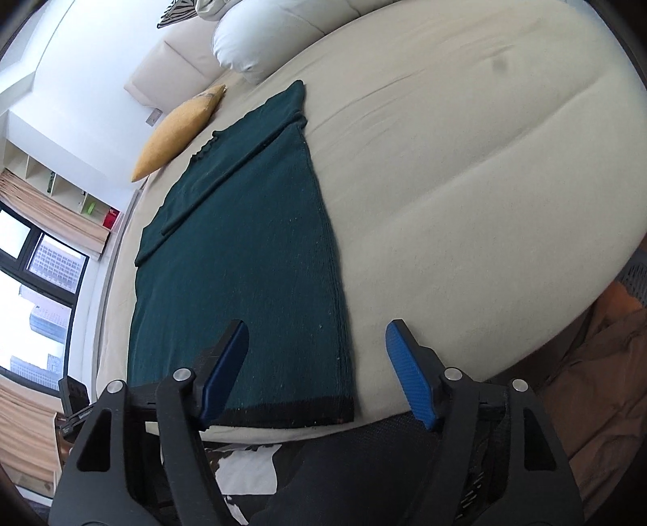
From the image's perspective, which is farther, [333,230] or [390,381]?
[333,230]

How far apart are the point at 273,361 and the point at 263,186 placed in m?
0.197

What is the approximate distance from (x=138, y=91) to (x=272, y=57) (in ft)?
5.858

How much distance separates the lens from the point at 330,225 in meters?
0.196

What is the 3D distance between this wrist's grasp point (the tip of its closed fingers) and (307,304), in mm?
52

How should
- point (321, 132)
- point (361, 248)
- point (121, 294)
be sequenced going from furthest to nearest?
1. point (121, 294)
2. point (321, 132)
3. point (361, 248)

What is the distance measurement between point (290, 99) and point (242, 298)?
0.326 metres

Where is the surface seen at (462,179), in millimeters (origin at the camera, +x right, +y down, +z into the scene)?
(100, -57, 146)

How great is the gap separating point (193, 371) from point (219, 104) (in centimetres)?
98.8

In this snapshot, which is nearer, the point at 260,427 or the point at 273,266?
the point at 260,427

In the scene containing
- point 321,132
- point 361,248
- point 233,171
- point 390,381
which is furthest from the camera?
point 233,171

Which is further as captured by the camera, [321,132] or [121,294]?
[121,294]

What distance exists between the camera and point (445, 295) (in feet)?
0.418

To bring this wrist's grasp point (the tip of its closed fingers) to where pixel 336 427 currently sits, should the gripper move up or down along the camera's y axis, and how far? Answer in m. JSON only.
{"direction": "down", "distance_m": 0.069}

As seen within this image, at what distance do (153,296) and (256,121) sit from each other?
0.362 m

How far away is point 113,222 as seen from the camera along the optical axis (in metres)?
2.072

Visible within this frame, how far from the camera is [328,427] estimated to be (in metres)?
0.136

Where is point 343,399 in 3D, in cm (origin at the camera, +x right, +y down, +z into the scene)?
(1.5, 8.4, 13.6)

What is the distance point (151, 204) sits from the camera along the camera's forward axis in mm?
685

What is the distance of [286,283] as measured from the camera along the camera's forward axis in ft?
0.656

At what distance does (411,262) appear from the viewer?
14.7 cm

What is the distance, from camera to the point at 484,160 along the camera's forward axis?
0.140 metres

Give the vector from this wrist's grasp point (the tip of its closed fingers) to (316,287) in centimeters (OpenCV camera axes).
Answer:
(-0.3, -1.8, 5.1)

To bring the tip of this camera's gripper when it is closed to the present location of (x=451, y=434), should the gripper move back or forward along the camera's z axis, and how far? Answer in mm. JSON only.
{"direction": "back", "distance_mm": 81}

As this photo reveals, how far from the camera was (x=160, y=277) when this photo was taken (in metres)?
0.373

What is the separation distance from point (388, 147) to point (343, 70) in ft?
0.777

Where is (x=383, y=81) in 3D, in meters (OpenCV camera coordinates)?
(0.079, -0.222, 0.242)
